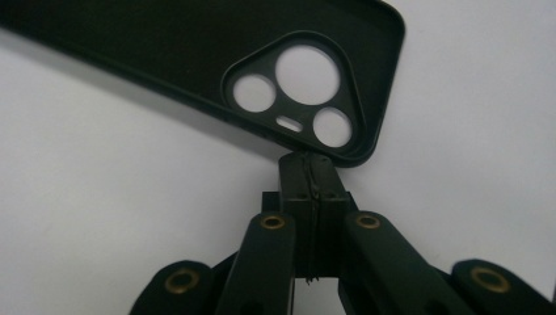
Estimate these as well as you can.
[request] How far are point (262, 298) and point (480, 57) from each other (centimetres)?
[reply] The distance of point (262, 298) from point (480, 57) is about 20.4 centimetres.
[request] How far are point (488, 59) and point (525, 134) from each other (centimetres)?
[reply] The distance of point (488, 59) from point (525, 134) is about 5.2 centimetres.
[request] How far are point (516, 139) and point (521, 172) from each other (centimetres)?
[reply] The distance of point (516, 139) from point (521, 172) is about 2.0 centimetres.
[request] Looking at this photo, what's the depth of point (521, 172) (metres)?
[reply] Along the camera's viewing axis, point (521, 172) is 0.168 metres out.
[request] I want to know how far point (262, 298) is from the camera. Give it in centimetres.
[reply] The distance from the camera to point (262, 298) is 4.9 centimetres.
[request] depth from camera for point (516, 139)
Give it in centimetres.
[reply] Point (516, 139) appears at a camera distance of 17.2 centimetres.
